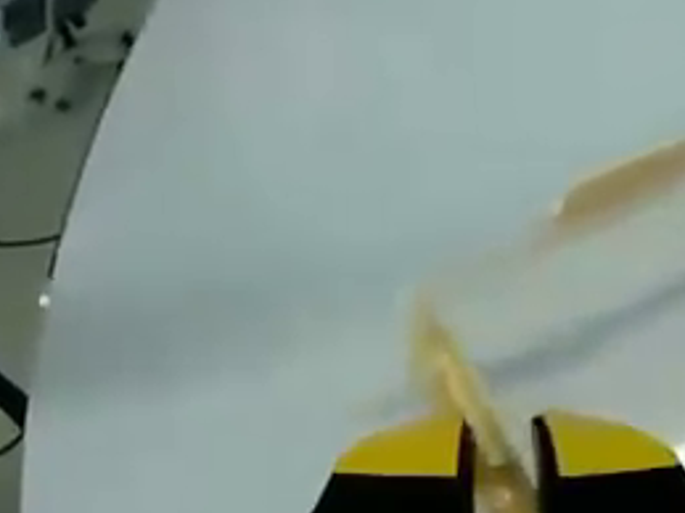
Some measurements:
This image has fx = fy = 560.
What depth does the camera see the spot at x=644, y=276 at? ~234 millimeters
Can you tell how far the spot at x=591, y=115 is from the camera? ~330 millimeters
Check if the spot at x=432, y=78 is closer to camera than the spot at x=429, y=17. (yes/no) Yes
depth from camera for the spot at x=366, y=416 ~251 millimeters
Tell me how far into the scene the spot at x=583, y=154 sits, measured from the camera. ~310 millimeters
What's the distance from my viewpoint to the spot at x=130, y=19? ~2561 millimeters
I'd like to know the distance between the spot at x=591, y=115 and the spot at x=583, y=154. ~40 millimeters
